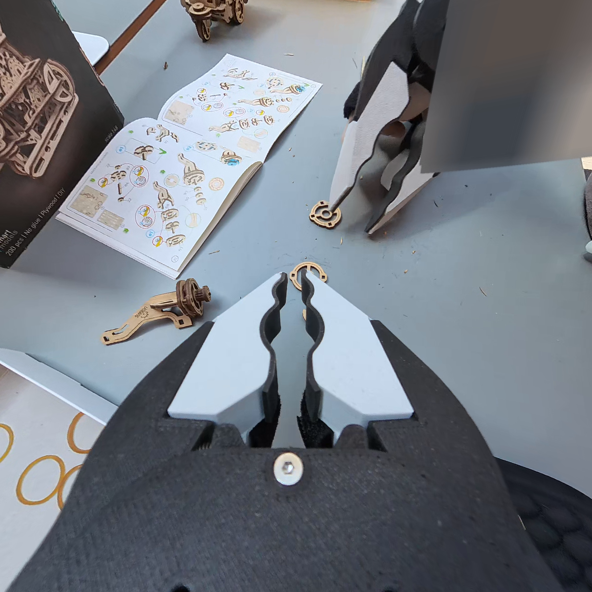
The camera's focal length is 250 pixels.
Q1. Which is the more distant of the grey table at <448, 304> and pixel <271, 440>?
A1. The grey table at <448, 304>

Q2. For this photo, is pixel <79, 77> or the stacked-disc hub at <192, 296> closer to the camera?
A2. The stacked-disc hub at <192, 296>

Q3. What's the camera depth reading for the curved wooden bracket at <150, 315>, in m?
A3. Approx. 0.19 metres

Q4. Assess if pixel <384, 255> is at a larger distance from the camera than pixel <309, 429>. (yes/no)
A4. Yes

Q5. Tell me the distance from the viewpoint to the dark product box at <48, 128>. (in m)
A5. Approx. 0.21 metres

Q6. Depth to pixel <586, 325>, please. (in m)
A6. Approx. 0.20 metres

